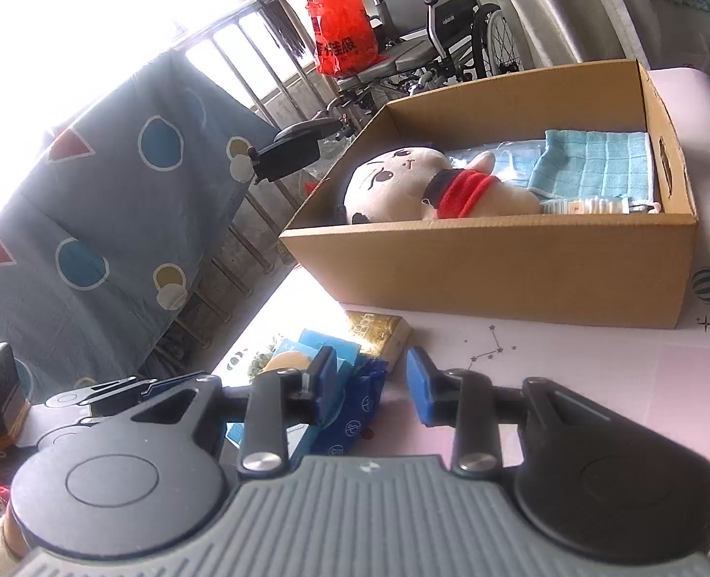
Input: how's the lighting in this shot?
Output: bright, with the upper left blown out
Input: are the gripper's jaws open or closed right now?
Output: open
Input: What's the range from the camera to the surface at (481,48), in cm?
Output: about 100.1 cm
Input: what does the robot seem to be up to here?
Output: it looks like it's packing small items from the table into a cardboard box.
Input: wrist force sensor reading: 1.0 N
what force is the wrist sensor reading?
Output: the wrist force sensor reads 1.0 N.
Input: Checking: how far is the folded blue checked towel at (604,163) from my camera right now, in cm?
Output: about 34.0 cm
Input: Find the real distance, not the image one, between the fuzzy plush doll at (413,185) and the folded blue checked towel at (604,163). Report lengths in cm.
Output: about 23.8 cm
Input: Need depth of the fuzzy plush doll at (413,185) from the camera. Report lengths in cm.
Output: about 38.3 cm
